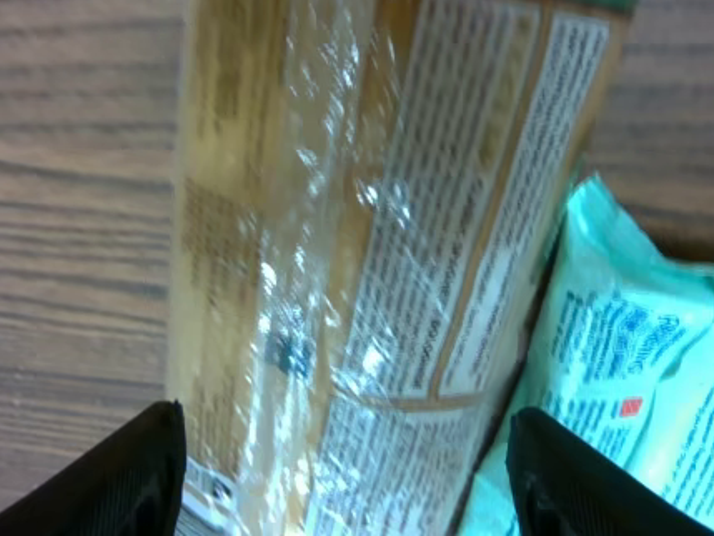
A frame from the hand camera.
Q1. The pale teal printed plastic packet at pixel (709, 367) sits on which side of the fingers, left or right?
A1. right

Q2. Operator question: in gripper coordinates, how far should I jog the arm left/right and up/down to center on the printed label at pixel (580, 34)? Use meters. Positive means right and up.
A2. (0.036, 0.065)

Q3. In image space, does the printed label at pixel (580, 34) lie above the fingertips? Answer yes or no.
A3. Yes

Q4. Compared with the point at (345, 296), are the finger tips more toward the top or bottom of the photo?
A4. Bottom

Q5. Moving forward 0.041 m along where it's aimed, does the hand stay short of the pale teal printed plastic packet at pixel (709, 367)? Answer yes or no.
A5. No

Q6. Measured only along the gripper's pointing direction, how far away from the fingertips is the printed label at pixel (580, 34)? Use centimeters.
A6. 1.7

